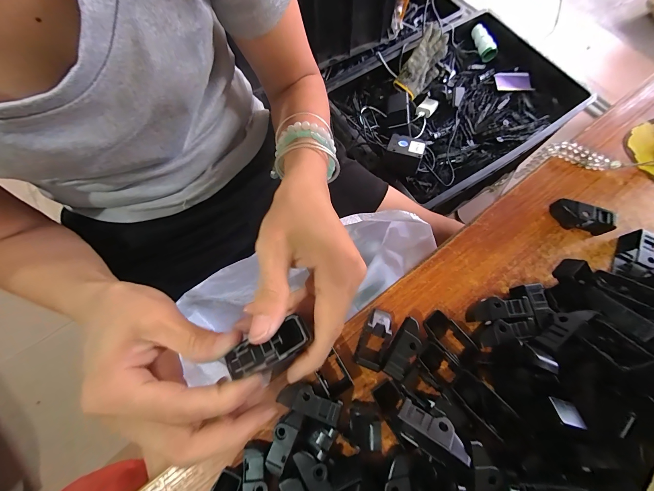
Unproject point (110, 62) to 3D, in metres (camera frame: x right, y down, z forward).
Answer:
(-0.120, -0.101, 0.153)

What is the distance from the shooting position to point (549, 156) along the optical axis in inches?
11.95

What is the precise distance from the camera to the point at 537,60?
760 mm

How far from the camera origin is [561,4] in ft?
4.202

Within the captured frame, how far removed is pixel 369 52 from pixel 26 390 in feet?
4.357

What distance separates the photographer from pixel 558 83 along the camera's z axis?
29.02 inches

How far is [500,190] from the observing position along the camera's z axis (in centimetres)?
94.9

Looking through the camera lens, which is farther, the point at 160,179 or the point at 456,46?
the point at 456,46

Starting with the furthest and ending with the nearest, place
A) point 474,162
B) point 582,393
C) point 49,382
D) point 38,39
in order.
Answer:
point 49,382, point 474,162, point 582,393, point 38,39

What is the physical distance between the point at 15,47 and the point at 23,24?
0.012 m

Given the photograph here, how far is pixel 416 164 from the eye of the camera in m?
0.582

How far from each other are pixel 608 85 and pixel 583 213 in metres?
1.375

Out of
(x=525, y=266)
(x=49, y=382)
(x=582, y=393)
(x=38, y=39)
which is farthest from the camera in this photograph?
(x=49, y=382)

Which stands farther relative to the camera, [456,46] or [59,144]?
[456,46]

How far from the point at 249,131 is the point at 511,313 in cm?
33.5

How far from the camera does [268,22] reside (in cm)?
22.8

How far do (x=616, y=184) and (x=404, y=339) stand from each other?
28.9 centimetres

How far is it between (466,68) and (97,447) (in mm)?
1474

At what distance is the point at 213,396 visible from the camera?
137 millimetres

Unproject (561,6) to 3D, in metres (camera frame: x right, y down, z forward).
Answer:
(1.097, -1.113, 1.287)

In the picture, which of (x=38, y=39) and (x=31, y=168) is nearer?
(x=38, y=39)

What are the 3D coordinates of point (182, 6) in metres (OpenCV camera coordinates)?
(-0.087, -0.143, 0.165)

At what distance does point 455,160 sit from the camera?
68.9 cm
